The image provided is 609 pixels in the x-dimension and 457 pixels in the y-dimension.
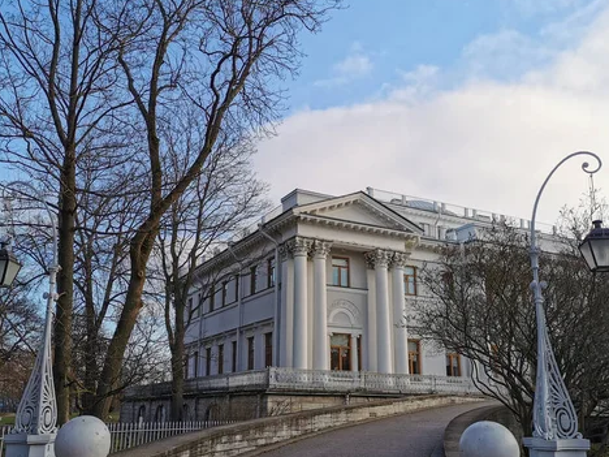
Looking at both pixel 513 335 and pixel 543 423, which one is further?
pixel 513 335

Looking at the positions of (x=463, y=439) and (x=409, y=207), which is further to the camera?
(x=409, y=207)

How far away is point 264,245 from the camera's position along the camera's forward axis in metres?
36.2

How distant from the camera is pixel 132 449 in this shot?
34.1 ft

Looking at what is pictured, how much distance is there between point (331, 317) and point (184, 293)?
11.3 m

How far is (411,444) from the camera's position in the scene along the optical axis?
15.5m

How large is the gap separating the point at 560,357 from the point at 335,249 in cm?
2282

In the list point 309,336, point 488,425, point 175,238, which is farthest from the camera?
point 309,336

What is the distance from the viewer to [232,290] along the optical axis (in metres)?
41.2

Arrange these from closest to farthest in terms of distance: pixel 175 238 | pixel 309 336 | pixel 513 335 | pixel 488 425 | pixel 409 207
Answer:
1. pixel 488 425
2. pixel 513 335
3. pixel 175 238
4. pixel 309 336
5. pixel 409 207

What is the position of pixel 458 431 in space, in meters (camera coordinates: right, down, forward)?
(3.55, 4.69, 13.77)

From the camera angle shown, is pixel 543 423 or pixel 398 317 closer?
pixel 543 423

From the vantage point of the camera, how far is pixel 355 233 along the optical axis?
34.7 meters

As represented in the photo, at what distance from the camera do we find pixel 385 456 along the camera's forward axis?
13.8m

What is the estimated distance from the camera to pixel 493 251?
1440 cm

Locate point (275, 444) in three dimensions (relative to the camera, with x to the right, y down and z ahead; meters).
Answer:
(-0.76, 5.62, 15.35)

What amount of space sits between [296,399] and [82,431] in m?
18.8

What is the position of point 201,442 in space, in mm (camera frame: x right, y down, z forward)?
(-2092, 4316, 11901)

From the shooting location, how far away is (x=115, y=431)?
11.6 meters

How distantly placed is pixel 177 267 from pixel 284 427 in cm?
1109

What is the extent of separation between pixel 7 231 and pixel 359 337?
77.9ft

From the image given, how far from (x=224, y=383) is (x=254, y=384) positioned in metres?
3.03

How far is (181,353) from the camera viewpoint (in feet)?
81.6
